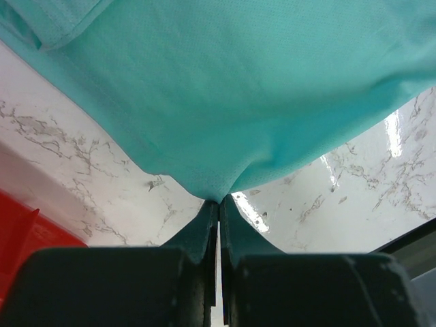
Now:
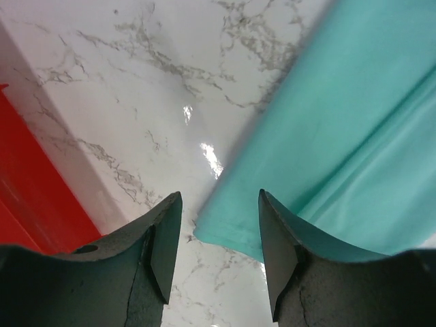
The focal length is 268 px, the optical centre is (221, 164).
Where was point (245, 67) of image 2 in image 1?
out of view
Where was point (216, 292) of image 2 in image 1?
hidden
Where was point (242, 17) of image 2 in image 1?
out of view
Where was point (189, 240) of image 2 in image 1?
[151, 187]
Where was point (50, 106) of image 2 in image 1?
out of view
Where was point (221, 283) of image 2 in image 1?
hidden
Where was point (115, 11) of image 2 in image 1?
out of view
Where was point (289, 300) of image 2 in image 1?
on the gripper
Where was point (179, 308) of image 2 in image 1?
hidden
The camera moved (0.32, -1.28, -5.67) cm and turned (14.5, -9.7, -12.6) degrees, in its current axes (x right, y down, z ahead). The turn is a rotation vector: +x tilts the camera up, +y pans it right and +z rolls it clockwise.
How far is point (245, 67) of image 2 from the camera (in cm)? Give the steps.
In image 1: out of view, so can't triangulate
Depth ≈ 20.0 cm
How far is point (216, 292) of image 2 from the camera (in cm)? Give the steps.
In image 1: hidden, so can't triangulate
Depth ≈ 28.6 cm
